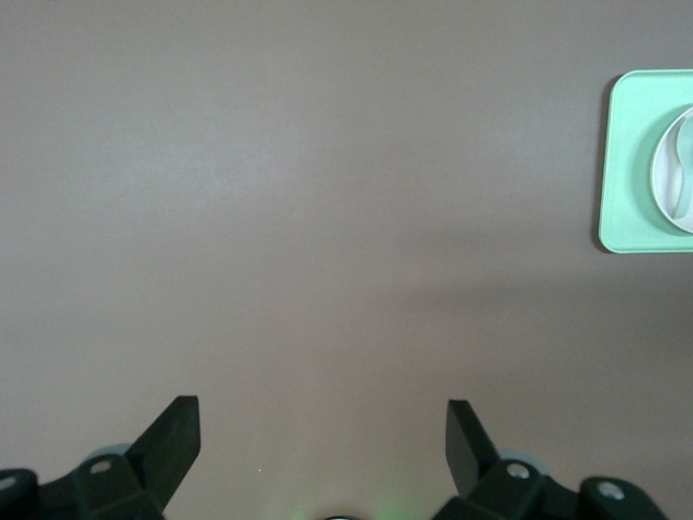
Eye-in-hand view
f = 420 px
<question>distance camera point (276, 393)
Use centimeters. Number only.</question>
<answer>67.4</answer>
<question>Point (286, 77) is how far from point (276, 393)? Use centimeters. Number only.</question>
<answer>48.4</answer>
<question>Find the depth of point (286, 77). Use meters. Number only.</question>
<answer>0.604</answer>
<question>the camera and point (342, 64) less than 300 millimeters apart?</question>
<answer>no</answer>
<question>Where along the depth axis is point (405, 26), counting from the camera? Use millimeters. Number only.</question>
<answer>596</answer>
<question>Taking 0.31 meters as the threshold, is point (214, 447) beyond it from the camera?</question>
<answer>yes</answer>
